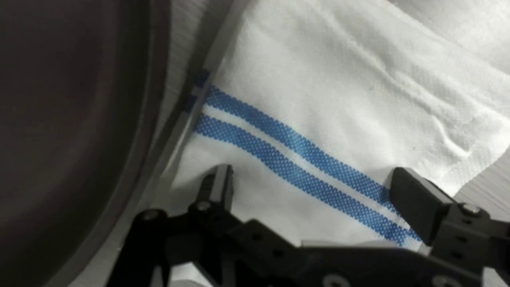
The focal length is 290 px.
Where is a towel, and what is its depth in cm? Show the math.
Position in the image: (339, 96)
Edges: (195, 85), (492, 162)
Span in pixels = sqrt((492 - 195)^2 + (162 - 85)^2) = 307 px
Actual span ≈ 17.0 cm
Depth = focal length * actual span / span in pixels = 290 * 17.0 / 307 = 16.1 cm
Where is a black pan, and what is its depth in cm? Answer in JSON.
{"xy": [84, 51], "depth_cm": 14.8}
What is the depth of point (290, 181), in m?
0.157
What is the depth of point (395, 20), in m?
0.146
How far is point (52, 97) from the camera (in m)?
0.153
